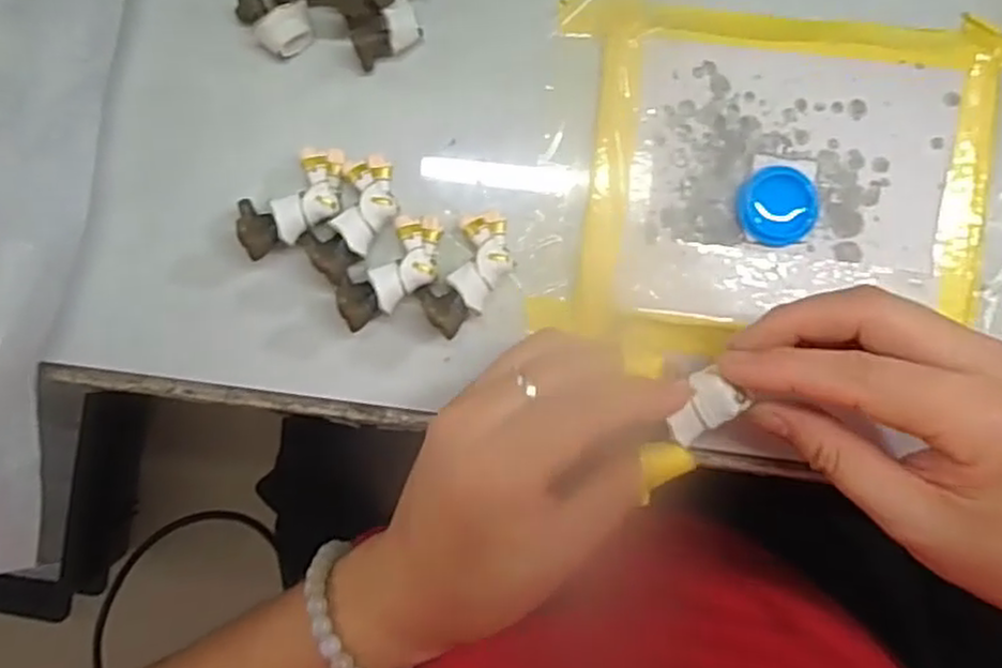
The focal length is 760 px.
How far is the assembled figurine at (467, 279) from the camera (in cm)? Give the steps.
Endpoints: (502, 219), (437, 332)
True size ≈ 4.9 cm
Apparent size = √((502 - 437)² + (332 - 219)²) = 130 px
Depth = focal length × true size / apparent size = 760 × 4.9 / 130 = 28.6 cm
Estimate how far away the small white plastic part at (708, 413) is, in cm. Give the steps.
Endpoints: (670, 438), (740, 392)
True size ≈ 2.7 cm
Apparent size = √((740 - 670)² + (438 - 392)²) = 84 px
Depth = focal length × true size / apparent size = 760 × 2.7 / 84 = 24.4 cm
